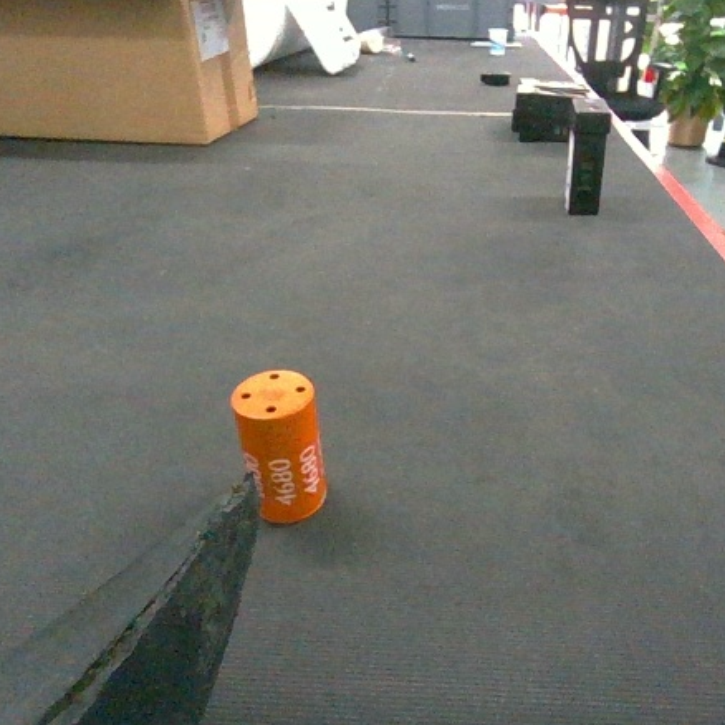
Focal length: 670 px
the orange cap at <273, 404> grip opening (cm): 4.1
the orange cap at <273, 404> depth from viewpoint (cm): 35.7
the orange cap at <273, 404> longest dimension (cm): 9.0
